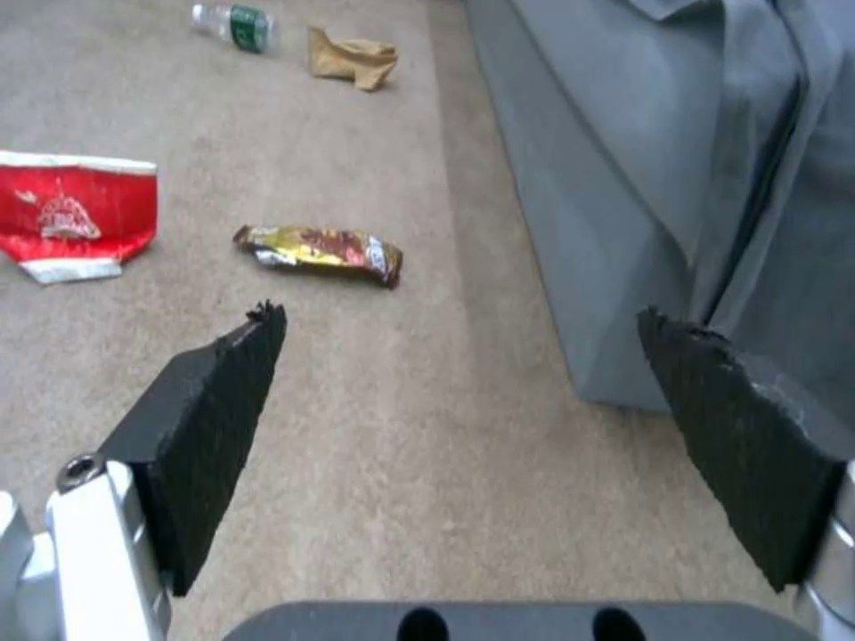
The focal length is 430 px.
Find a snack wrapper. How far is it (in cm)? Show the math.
Position in the image: (319, 252)
Edge pixels: (235, 235), (402, 265)
Size in pixels = √((402 - 235)² + (265 - 235)²) = 170 px
True size ≈ 20.5 cm
Distance = focal length × true size / size in pixels = 430 × 20.5 / 170 = 51.9 cm
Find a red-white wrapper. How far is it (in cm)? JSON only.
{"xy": [76, 219], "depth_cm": 43.6}
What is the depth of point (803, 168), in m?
0.276
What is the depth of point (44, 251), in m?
0.436
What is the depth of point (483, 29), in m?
1.117
